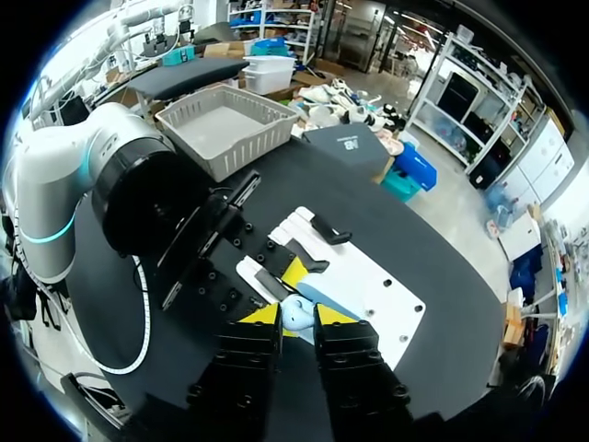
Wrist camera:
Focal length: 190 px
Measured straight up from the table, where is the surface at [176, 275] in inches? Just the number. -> 6.1
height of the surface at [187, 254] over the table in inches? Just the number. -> 6.3
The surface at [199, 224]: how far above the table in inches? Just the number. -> 6.6
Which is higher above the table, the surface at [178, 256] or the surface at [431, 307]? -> surface at [178, 256]
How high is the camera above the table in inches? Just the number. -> 11.3
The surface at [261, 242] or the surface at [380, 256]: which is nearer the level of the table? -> surface at [380, 256]
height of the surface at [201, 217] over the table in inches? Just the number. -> 6.7
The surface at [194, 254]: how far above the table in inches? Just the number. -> 6.2
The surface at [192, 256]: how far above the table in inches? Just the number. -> 6.2
